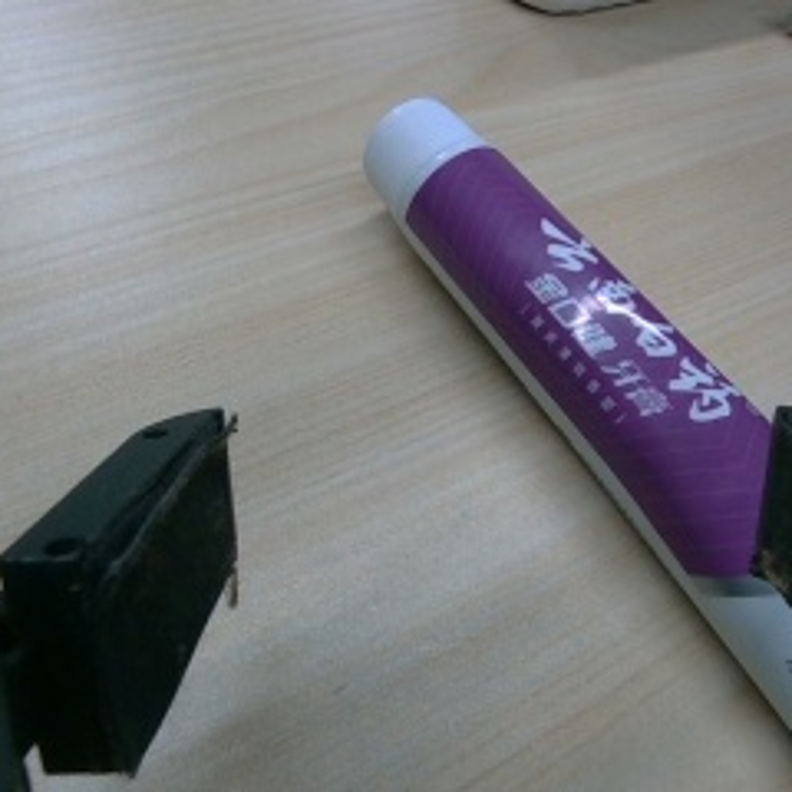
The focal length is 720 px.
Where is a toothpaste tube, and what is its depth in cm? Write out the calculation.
Pixel: (668, 433)
Edge pixels: (635, 519), (758, 413)
Span in the image = √((758 - 635)² + (519 - 413)²) = 162 px
True span ≈ 3.0 cm
Depth = focal length · true span / span in the image = 720 · 3.0 / 162 = 13.3 cm
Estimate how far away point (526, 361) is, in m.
0.151
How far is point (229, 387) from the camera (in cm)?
15.2
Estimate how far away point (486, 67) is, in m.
0.239
